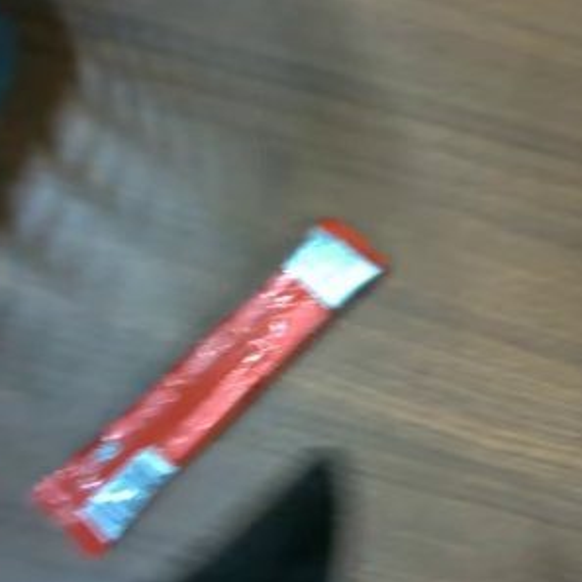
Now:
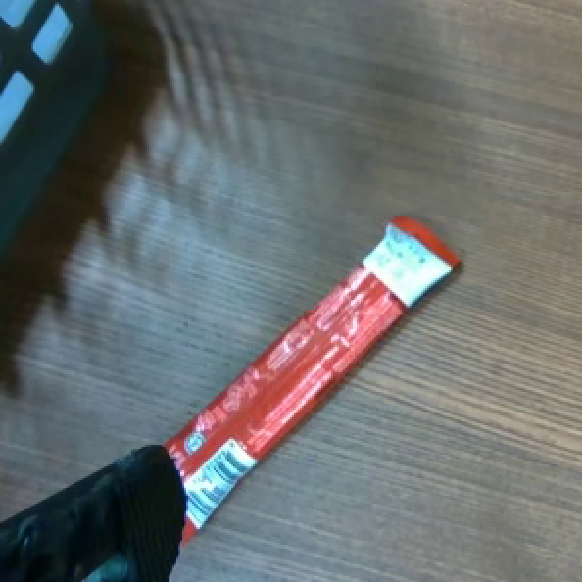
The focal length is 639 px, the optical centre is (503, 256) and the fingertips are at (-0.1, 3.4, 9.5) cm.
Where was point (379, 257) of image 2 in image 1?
[305, 260]
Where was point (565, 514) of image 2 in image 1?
[490, 512]
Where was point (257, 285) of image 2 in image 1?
[178, 288]
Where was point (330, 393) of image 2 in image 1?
[254, 398]
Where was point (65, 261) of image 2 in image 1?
out of view
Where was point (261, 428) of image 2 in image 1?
[182, 435]
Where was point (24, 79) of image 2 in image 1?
out of view
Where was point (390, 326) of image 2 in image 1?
[320, 328]
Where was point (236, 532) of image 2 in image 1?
[155, 544]
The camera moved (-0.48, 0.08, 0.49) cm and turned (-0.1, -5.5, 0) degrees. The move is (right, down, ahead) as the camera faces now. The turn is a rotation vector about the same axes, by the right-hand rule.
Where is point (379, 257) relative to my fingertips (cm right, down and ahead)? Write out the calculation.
Match in image 1: (305, 260)
Lens distortion: small
Corrected for the turn = (305, 260) rotated by (0.1, 5.5, 0) degrees = (370, 259)
Disparity in x = 370 - 379 = -9 px, too small to triangulate
Depth: about 26.2 cm
Right of the camera = (x - centre x) * depth / focal length = (379 - 503) * 26.2 / 639 = -5.1 cm
Down from the camera = (y - centre y) * depth / focal length = (257 - 256) * 26.2 / 639 = 0.0 cm
From the fingertips = (right, down, depth) - fingertips = (-5.1, 0.0, 26.2) - (-0.1, 3.4, 9.5) = (-5.0, -3.4, 16.7) cm
Between the fingers? no
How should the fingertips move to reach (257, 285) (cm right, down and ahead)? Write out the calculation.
Match in image 1: (178, 288)
Lens distortion: small
Corrected for the turn = (178, 288) rotated by (0.1, 5.5, 0) degrees = (252, 286)
Disparity in x = 252 - 257 = -5 px, too small to triangulate
Depth: about 27.1 cm
Right of the camera = (x - centre x) * depth / focal length = (257 - 503) * 27.1 / 639 = -10.4 cm
Down from the camera = (y - centre y) * depth / focal length = (285 - 256) * 27.1 / 639 = 1.2 cm
From the fingertips = (right, down, depth) - fingertips = (-10.4, 1.2, 27.1) - (-0.1, 3.4, 9.5) = (-10.3, -2.2, 17.6) cm
Between the fingers? no
